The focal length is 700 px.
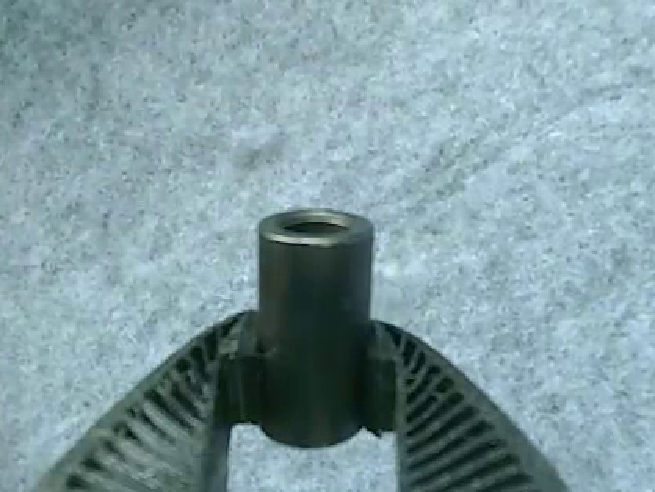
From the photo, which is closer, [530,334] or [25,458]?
[530,334]

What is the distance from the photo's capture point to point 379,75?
0.197 meters

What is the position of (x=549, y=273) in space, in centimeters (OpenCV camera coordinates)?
(5.4, 0.7, 17.2)

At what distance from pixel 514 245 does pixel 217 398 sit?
97mm

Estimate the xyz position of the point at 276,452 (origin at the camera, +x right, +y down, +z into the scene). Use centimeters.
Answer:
(-1.3, 5.3, 18.6)

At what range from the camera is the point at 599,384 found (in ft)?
0.536

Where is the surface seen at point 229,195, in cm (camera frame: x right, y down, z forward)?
(-2.8, -1.5, 20.5)

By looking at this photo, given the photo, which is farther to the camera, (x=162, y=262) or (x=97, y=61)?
(x=97, y=61)

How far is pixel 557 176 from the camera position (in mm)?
175

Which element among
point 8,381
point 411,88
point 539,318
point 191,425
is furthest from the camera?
point 8,381

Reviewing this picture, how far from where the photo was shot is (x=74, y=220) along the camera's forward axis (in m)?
0.223

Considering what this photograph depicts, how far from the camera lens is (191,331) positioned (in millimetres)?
201

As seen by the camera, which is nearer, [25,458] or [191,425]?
[191,425]

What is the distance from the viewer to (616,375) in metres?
0.162

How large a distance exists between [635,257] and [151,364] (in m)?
0.131

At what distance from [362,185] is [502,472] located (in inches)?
4.43

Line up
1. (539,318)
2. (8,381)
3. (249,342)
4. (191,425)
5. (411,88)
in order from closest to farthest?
(191,425) < (249,342) < (539,318) < (411,88) < (8,381)

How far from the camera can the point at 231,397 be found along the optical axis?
0.114m

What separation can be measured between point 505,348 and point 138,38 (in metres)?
0.150

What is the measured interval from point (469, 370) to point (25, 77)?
0.578 ft

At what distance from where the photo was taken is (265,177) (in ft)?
0.664

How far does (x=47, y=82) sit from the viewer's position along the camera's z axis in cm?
23.8
